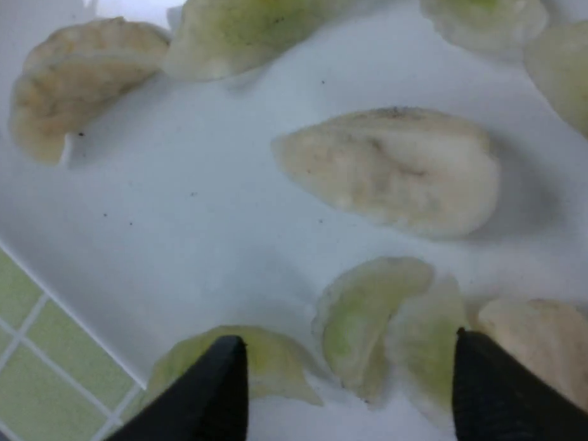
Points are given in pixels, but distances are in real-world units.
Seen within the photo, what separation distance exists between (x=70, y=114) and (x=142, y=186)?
2.9 cm

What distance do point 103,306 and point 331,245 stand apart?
80 millimetres

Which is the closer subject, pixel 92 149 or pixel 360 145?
pixel 360 145

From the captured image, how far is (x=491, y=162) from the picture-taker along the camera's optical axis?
0.137m

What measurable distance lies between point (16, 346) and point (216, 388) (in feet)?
0.503

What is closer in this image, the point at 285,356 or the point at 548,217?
the point at 548,217

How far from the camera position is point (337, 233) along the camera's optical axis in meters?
0.167

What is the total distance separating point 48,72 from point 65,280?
6.7 cm

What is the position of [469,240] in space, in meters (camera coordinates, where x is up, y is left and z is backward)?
(-0.005, -0.047, -0.153)

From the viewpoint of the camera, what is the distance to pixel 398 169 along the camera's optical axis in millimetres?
141

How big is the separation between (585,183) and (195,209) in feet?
0.364

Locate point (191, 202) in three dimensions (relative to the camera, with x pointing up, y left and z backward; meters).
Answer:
(0.006, 0.031, -0.179)

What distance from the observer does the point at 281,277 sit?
0.175 m

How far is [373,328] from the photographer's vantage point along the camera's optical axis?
16.0cm

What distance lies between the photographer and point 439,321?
0.156 m

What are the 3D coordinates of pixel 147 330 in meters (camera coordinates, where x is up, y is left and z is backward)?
(-0.036, 0.048, -0.192)

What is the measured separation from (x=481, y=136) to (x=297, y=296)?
0.072 m

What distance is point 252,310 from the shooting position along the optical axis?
18.0cm

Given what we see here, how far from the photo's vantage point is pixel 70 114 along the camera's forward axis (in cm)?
17.3

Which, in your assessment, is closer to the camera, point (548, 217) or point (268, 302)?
point (548, 217)

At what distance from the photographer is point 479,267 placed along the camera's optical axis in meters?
0.154
